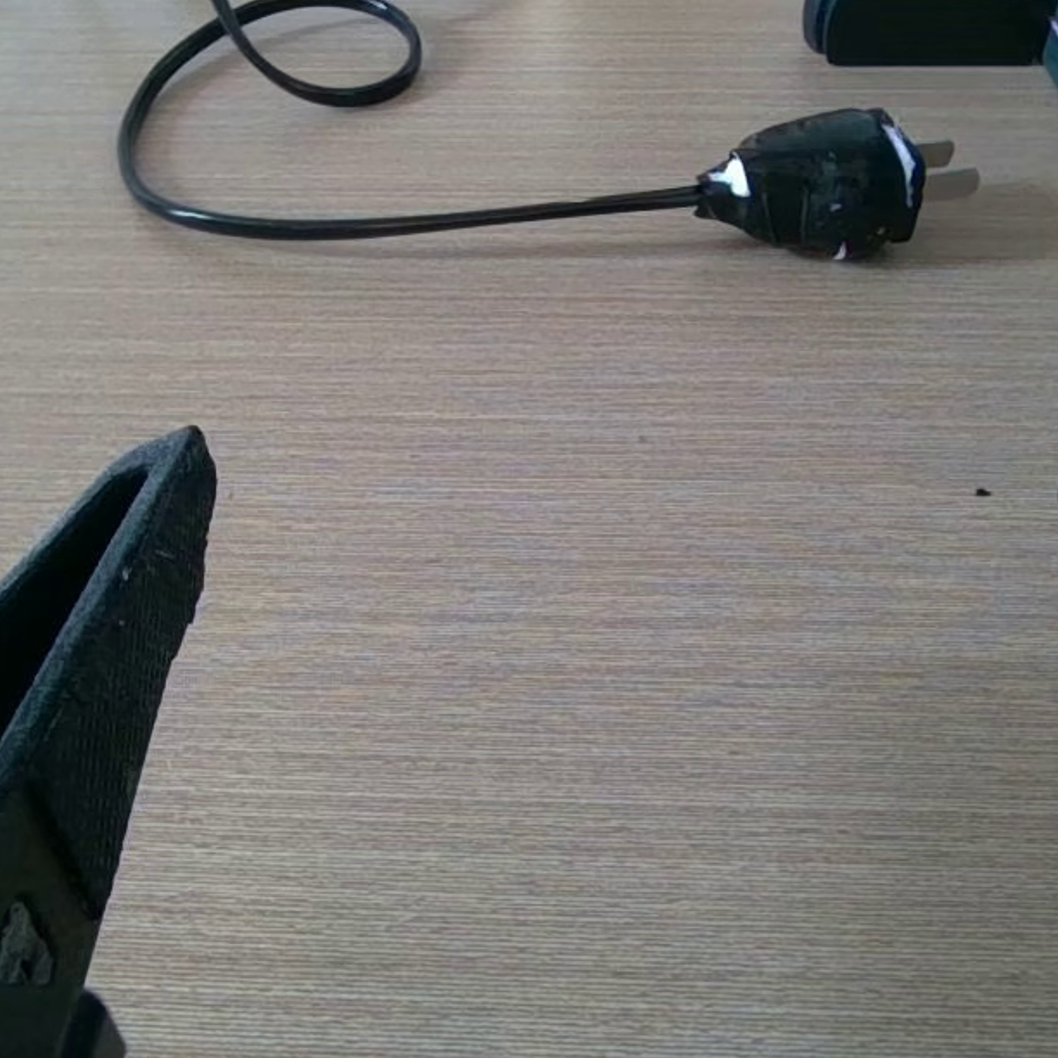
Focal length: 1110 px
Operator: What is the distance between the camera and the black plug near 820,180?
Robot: About 8.8 inches
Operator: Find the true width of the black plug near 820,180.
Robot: About 1.5 inches
